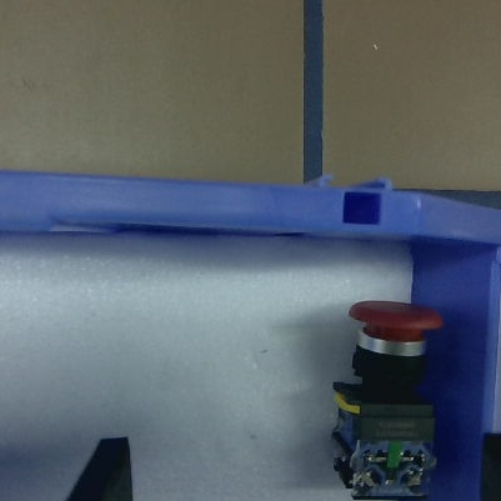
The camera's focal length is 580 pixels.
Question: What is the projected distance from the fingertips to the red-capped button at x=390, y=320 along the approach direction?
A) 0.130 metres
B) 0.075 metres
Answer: B

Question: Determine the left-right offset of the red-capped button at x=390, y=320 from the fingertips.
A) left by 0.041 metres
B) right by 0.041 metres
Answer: B

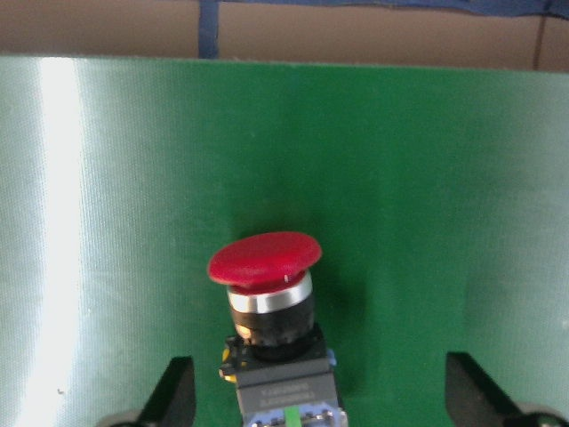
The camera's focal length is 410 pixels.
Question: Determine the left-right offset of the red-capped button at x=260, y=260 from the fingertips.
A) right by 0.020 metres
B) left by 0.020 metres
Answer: B

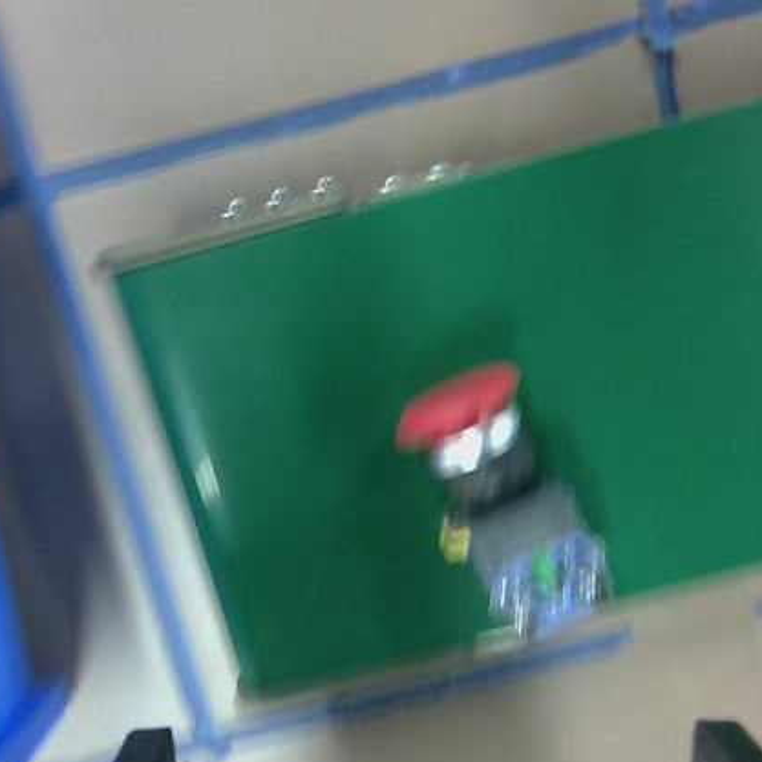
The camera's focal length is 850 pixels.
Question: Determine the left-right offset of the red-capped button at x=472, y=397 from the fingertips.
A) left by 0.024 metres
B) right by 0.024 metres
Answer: B

